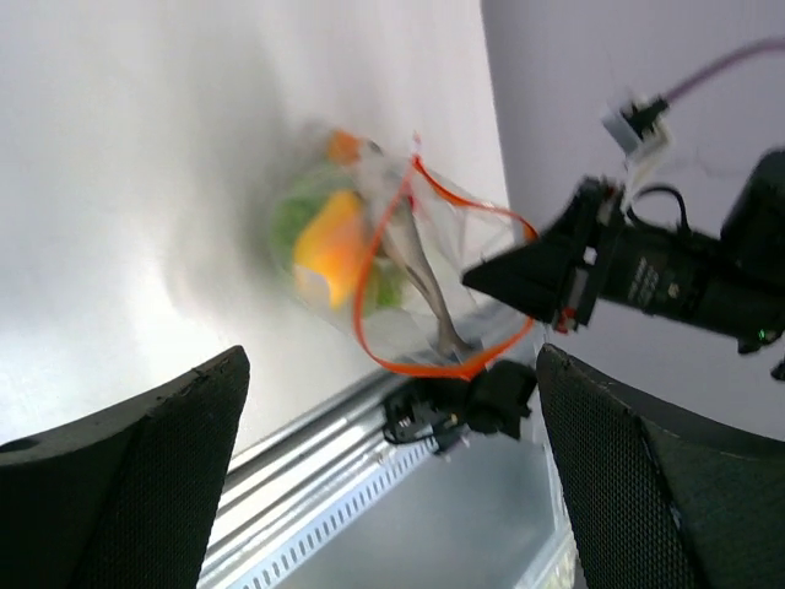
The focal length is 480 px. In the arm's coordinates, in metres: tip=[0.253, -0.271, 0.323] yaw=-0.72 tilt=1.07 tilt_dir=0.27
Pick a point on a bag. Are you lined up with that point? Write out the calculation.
Bag: at (350, 250)
Where the gripper would land if lowered vertically: (108, 299)
Offset right in the picture: about 0.159 m
Offset up in the picture: about 0.037 m
Picture right, in the arm's axes = (cos(yaw), sin(yaw)) = (cos(-0.72), sin(-0.72)) = (0.752, -0.659)
Picture up, in the arm's axes = (-sin(yaw), cos(yaw)) = (0.659, 0.752)
Move = offset right * picture right + offset up * picture up = 0.159 * (0.752, -0.659) + 0.037 * (0.659, 0.752) = (0.144, -0.077) m
Goal = tip + move = (0.253, -0.271) + (0.144, -0.077) = (0.397, -0.348) m
Length of the move = sqrt(0.144^2 + (-0.077)^2) = 0.163 m
Lined up (within 0.02 m)? 0.163 >= 0.02, so no
